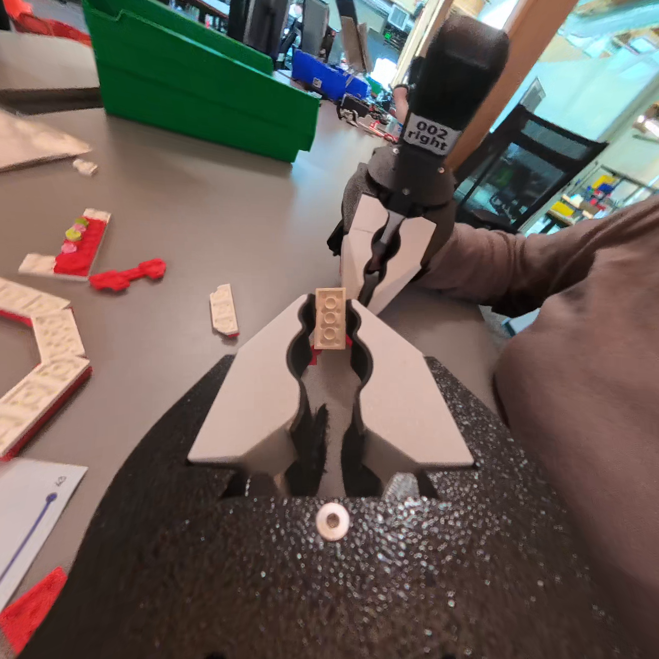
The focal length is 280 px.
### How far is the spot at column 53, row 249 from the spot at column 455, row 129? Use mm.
Best guess: 293 millimetres.

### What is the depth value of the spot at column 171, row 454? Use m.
Looks like 0.06 metres.

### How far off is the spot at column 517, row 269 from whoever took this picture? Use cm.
Depth: 37 centimetres.

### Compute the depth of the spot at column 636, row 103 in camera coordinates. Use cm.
That's 202 centimetres.

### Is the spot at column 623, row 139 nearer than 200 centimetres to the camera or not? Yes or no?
No.

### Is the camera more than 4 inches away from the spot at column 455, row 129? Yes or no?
Yes.

